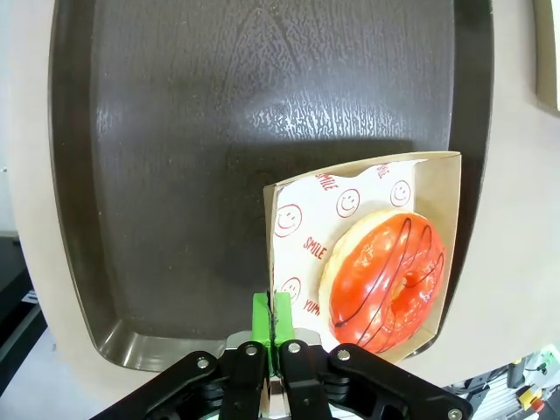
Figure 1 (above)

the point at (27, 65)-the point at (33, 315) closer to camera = The point at (27, 65)
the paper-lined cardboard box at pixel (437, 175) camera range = 184 mm
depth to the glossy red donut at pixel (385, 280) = 169 mm
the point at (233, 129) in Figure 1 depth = 190 mm
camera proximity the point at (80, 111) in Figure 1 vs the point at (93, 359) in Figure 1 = The point at (80, 111) in Figure 1
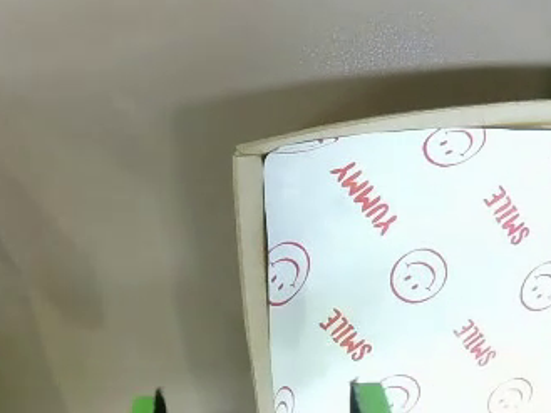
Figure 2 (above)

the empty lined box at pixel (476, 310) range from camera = 182 mm
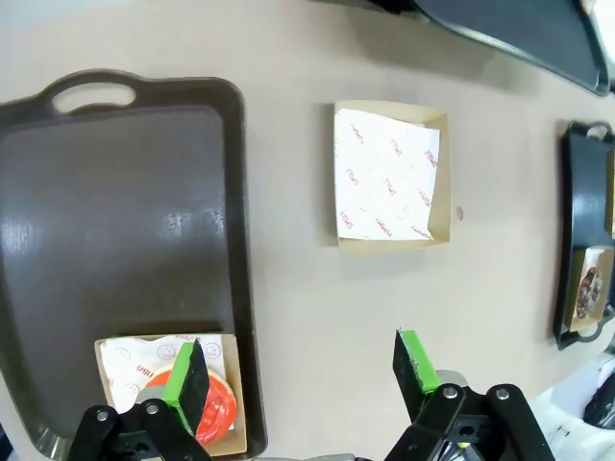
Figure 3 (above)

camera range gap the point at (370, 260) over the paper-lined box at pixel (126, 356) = 90 mm
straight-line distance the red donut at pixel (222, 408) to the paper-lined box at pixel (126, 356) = 102 mm
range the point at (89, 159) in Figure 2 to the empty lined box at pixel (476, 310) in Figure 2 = 124 mm
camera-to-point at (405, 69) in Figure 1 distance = 187 mm
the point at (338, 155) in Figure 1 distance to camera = 202 mm
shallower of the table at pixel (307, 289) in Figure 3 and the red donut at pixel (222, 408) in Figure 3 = The red donut
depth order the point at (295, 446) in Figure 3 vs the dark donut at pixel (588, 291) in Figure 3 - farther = The dark donut at pixel (588, 291) in Figure 3
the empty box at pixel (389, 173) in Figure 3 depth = 358 mm
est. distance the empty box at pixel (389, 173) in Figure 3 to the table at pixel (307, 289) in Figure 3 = 149 mm
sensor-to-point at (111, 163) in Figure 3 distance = 280 mm
